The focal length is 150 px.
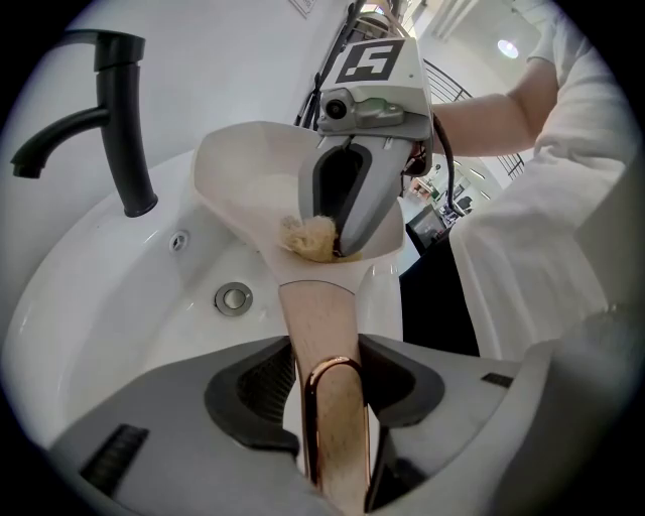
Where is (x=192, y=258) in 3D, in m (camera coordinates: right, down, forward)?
(-0.188, -0.002, 0.179)

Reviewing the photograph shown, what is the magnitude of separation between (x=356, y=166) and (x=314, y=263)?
9.8cm

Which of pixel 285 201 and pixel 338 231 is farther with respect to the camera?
pixel 285 201

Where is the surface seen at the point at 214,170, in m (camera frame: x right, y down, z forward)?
(-0.146, -0.120, 0.159)

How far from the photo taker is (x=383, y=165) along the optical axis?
0.096 metres

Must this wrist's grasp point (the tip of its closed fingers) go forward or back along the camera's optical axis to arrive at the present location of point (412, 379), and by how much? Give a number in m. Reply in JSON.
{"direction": "back", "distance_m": 0.069}

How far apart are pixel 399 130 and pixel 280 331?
11.01 inches

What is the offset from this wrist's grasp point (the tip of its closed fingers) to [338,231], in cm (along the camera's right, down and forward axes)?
(0.3, -7.4, -0.3)

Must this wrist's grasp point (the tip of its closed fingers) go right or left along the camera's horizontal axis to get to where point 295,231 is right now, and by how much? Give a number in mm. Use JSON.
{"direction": "left", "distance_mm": 26}

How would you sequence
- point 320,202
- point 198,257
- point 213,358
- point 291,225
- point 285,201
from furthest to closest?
point 285,201 → point 198,257 → point 320,202 → point 291,225 → point 213,358

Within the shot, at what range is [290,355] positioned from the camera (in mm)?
81

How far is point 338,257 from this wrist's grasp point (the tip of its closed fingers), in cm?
5.5

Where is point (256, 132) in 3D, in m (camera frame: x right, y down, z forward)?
(-0.114, -0.217, 0.199)

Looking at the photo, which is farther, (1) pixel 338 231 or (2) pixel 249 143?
(2) pixel 249 143

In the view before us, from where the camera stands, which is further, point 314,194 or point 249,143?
point 249,143

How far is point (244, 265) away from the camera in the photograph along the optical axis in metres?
0.254

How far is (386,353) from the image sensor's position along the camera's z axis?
2.40 inches

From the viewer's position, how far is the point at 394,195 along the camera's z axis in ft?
0.334

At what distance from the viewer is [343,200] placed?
140mm

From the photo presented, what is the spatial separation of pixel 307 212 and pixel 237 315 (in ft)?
0.645

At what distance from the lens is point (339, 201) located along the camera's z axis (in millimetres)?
140

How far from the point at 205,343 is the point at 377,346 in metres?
0.240

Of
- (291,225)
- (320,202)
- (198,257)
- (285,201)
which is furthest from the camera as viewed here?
(285,201)

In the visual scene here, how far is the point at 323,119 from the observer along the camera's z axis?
0.114 m

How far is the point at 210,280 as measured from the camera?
216 millimetres

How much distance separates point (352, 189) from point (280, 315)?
0.212m

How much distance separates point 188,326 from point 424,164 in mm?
355
